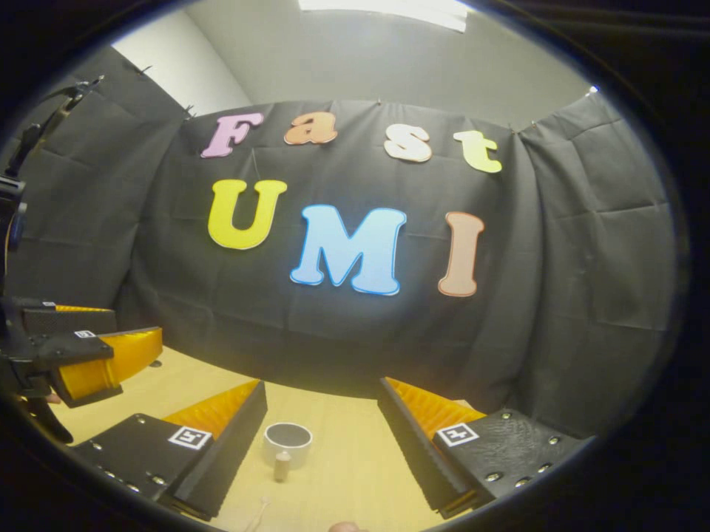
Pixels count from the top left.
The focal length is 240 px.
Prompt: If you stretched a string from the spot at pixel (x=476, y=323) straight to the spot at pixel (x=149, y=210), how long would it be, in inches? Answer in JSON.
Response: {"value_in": 56.1}

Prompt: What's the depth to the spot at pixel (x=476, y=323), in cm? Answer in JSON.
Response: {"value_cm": 69.4}

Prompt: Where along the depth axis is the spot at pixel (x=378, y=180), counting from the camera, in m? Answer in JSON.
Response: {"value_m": 0.780}

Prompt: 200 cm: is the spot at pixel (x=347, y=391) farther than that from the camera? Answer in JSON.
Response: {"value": false}

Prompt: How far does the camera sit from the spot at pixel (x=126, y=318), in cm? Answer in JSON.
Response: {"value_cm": 67.7}

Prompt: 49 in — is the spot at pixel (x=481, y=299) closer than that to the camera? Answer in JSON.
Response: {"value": true}

